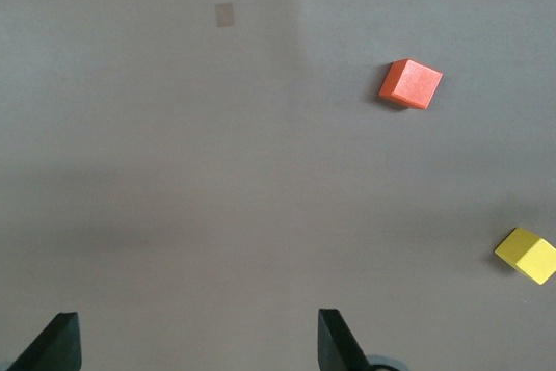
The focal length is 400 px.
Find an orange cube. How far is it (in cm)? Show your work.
Pixel: (412, 82)
Edge pixels: (388, 74), (433, 93)
Span in pixels = √((433 - 388)² + (93 - 74)²) = 49 px
True span ≈ 5.9 cm
Distance from the camera = focal length × true span / span in pixels = 400 × 5.9 / 49 = 48.2 cm
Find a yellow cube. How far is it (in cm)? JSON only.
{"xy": [525, 249], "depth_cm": 53.9}
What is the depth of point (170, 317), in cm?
60.3
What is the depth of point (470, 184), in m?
0.564
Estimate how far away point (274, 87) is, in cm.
54.4
